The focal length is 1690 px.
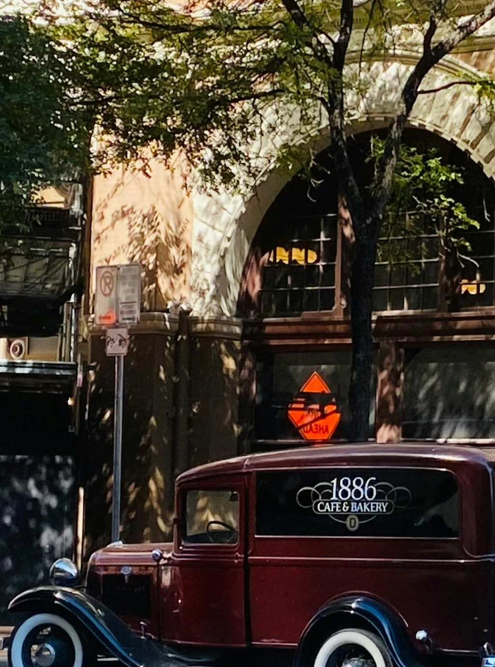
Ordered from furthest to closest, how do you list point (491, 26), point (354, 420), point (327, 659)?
point (491, 26), point (354, 420), point (327, 659)

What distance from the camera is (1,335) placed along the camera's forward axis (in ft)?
66.2

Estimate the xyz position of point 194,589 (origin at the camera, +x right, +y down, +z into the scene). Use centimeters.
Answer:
(-40, 195, 1298)

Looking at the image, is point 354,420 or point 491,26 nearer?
point 354,420

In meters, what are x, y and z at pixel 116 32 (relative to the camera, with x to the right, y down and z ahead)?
(-1.24, -2.83, 15.88)

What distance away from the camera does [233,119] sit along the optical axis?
16876 mm

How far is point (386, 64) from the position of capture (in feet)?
59.9

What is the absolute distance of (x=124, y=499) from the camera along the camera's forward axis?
19824 mm

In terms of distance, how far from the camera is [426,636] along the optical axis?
11756 mm

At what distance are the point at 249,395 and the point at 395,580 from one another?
7.92 metres

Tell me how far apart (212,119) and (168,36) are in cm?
95

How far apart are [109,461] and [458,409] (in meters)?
4.46

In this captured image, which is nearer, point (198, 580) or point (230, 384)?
point (198, 580)

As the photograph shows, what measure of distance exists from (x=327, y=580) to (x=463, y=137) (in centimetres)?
684

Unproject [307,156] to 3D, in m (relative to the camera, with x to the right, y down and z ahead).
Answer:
(0.67, -1.96, 18.61)

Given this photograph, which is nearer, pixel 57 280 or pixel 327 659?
pixel 327 659

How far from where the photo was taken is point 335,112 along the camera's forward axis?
14.7m

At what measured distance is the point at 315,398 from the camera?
63.4 feet

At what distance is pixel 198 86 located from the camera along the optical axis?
1691 centimetres

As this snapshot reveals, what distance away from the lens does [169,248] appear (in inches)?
784

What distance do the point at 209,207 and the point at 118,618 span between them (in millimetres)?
7568

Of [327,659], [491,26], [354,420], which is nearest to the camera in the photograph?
[327,659]

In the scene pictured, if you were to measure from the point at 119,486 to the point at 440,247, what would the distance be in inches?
176
